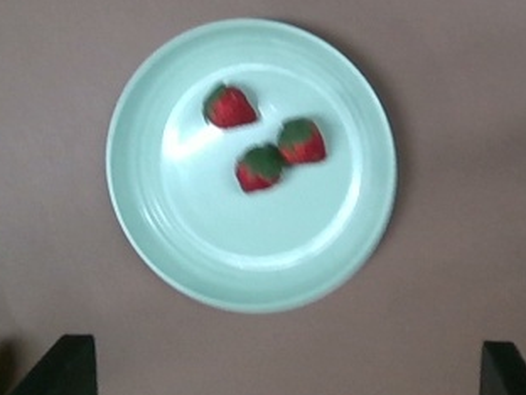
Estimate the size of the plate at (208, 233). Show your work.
Physical size ≈ 20.2 cm
Opposite edges: (252, 19), (252, 313)
Size in pixels = 313 - 19 = 294 px
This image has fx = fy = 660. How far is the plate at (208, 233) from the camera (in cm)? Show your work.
Distance from the camera = focal length · physical size / size in pixels = 660 · 20.2 / 294 = 45.3 cm
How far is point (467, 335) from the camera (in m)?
0.464
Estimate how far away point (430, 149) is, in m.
0.456
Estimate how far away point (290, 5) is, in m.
0.455
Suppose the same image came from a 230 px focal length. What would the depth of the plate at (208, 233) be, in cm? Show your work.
Distance from the camera = focal length · physical size / size in pixels = 230 · 20.2 / 294 = 15.8 cm
